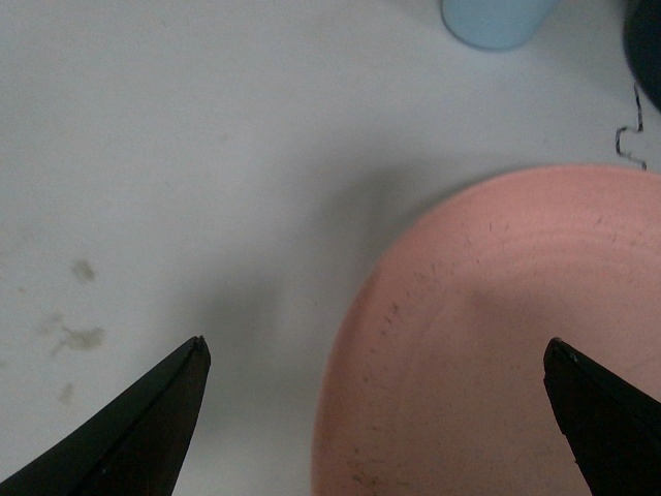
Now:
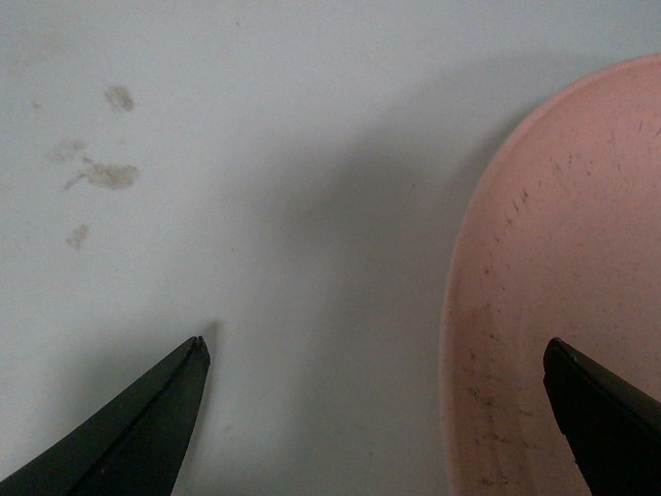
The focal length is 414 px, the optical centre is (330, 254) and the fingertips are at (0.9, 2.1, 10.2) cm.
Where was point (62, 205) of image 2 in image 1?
[51, 370]
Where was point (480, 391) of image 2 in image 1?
[364, 474]
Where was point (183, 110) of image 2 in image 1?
[133, 272]
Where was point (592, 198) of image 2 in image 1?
[455, 294]
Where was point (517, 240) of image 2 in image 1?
[392, 347]
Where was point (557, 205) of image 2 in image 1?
[425, 308]
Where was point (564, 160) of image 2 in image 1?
[428, 269]
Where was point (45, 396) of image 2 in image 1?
out of view
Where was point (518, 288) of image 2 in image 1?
[396, 384]
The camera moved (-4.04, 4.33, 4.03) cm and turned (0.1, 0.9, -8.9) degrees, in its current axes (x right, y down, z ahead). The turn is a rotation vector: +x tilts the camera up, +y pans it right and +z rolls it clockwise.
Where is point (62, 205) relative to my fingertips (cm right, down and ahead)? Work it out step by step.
In image 1: (51, 370)
Lens distortion: small
With the camera's turn undone = (51, 370) rotated by (-0.1, -0.9, 8.9) degrees = (26, 326)
Disparity in y = 326 − 205 = 121 px
Pixels from centre = 326 − 254 = 72 px
Depth = (focal length × move down − pixels from centre × move ahead) ÷ disparity = (414 × 4.33 − 72 × 4.03) ÷ 121 = (1792.62 − 290.16) ÷ 121 = 1502.46 ÷ 121 = 12.4 cm
Right of the camera = (x − centre x) × depth ÷ focal length = (62 − 330) × 12.4 ÷ 414 = -8.0 cm
Down from the camera = (y − centre y) × depth ÷ focal length = (205 − 254) × 12.4 ÷ 414 = -1.5 cm
From the fingertips = (right, down, depth) − fingertips = (-8.0, -1.5, 12.4) − (0.9, 2.1, 10.2) = (-8.9, -3.6, 2.2) cm
Between the fingers? no
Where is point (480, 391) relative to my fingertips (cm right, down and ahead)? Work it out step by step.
In image 1: (364, 474)
Lens distortion: small
With the camera's turn undone = (364, 474) rotated by (-0.1, -0.9, 8.9) degrees = (323, 477)
Disparity in x = 323 − 480 = -157 px
Pixels from centre = 323 − 330 = -7 px
Depth = (focal length × move right − pixels from centre × move ahead) ÷ disparity = (414 × (-4.04) − (-7) × 4.03) ÷ (-157) = (-1672.56 − (-28.21)) ÷ (-157) = -1644.35 ÷ (-157) = 10.5 cm
Right of the camera = (x − centre x) × depth ÷ focal length = (480 − 330) × 10.5 ÷ 414 = 3.8 cm
Down from the camera = (y − centre y) × depth ÷ focal length = (391 − 254) × 10.5 ÷ 414 = 3.5 cm
From the fingertips = (right, down, depth) − fingertips = (3.8, 3.5, 10.5) − (0.9, 2.1, 10.2) = (2.9, 1.4, 0.3) cm
Between the fingers? maybe
